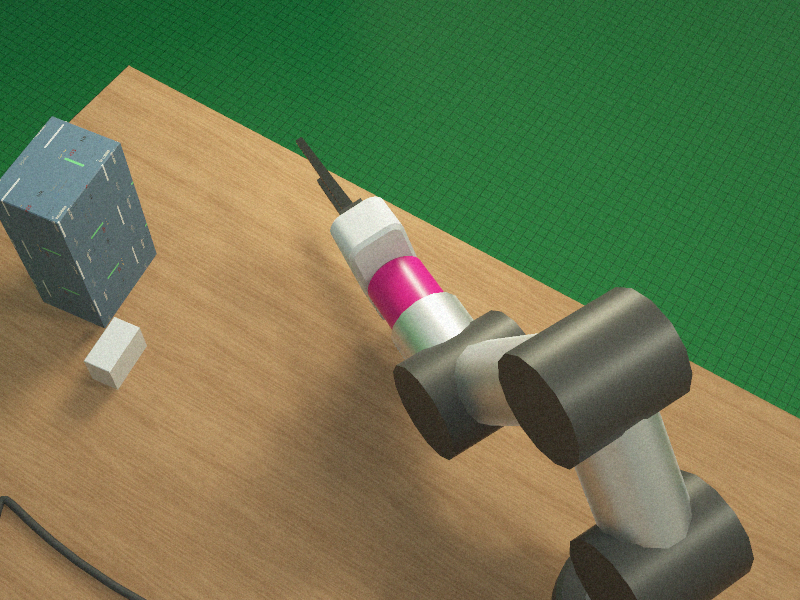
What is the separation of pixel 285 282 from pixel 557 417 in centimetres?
42.2

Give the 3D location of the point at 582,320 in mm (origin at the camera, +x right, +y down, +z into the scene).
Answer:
(112, 13, 647)

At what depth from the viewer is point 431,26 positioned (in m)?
2.17

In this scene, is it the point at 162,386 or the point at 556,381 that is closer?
the point at 556,381

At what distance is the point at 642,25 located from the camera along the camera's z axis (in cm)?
218.0

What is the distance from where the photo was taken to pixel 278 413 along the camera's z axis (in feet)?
3.01

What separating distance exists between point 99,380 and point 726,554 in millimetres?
545

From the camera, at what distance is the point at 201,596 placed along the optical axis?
83.5 centimetres

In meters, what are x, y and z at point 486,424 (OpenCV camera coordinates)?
(0.064, 0.092, 0.777)

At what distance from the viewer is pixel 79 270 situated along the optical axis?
0.88 meters

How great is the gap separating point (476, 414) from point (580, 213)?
1.23m

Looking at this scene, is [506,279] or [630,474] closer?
[630,474]

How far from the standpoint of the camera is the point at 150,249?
985 millimetres

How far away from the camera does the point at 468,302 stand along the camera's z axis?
98.0 centimetres

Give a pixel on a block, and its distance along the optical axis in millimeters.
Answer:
[115, 353], 908 millimeters

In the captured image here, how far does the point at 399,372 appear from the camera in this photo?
2.617ft

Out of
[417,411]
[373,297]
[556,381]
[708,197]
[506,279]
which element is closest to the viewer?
[556,381]
